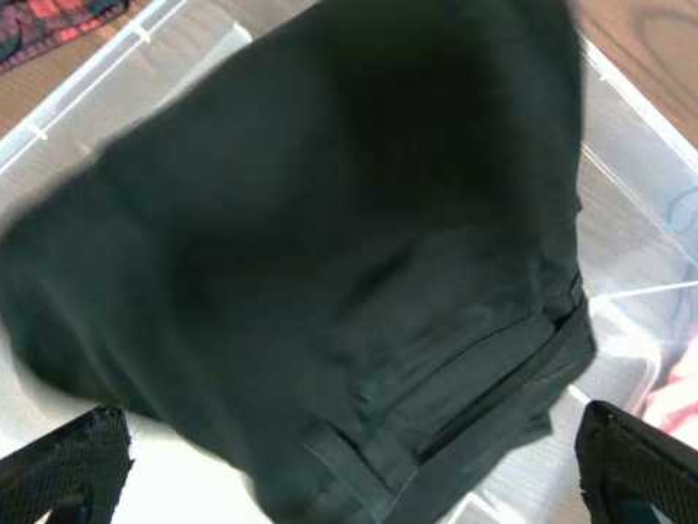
The forward offset of the dark garment @ (295, 271) from the gripper's fingertips along the tool axis is 12 cm.
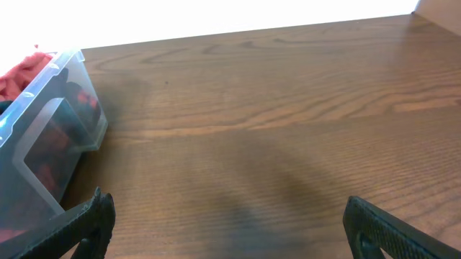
The forward offset of the container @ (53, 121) from the gripper's fingertips along the tool axis is 16 cm.
